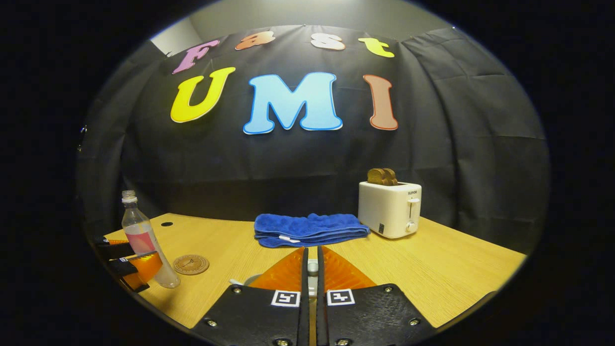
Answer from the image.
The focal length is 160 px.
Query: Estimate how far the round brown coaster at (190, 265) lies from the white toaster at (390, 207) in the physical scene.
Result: about 501 mm
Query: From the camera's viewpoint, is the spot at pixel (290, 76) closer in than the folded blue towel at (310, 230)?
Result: no
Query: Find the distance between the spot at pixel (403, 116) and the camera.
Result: about 646 mm
